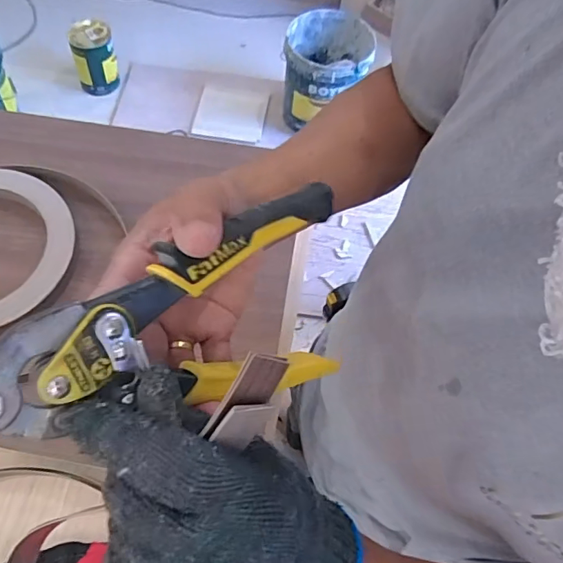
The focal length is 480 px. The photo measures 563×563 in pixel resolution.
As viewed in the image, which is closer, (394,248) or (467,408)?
(467,408)

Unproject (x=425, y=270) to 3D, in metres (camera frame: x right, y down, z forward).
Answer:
(0.085, -0.004, 0.304)

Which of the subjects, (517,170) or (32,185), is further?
(32,185)

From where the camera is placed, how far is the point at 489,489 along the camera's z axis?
0.242 m

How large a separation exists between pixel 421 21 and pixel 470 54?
0.079 meters

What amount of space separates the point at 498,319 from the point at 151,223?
180 millimetres

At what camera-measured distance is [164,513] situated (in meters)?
0.161

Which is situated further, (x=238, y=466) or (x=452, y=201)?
(x=452, y=201)

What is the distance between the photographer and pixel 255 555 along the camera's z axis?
16.2 cm

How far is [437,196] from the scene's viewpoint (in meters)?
0.290

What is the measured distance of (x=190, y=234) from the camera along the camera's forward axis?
20.4 centimetres

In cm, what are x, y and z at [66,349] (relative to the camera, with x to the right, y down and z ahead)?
(-8.4, 2.7, 17.6)

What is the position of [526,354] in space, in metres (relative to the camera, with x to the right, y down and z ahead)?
(0.109, 0.035, 0.226)

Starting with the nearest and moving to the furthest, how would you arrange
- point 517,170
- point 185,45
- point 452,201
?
1. point 517,170
2. point 452,201
3. point 185,45

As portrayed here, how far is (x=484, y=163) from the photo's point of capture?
10.12 inches

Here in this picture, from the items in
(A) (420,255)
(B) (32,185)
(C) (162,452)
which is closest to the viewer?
(C) (162,452)

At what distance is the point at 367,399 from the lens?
1.193 ft

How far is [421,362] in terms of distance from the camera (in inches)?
11.87

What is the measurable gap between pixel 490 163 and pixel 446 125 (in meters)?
0.045

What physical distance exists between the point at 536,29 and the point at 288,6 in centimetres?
219.0

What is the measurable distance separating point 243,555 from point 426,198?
22.4cm

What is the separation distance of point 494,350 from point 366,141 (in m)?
0.189

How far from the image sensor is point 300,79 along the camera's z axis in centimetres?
169.5
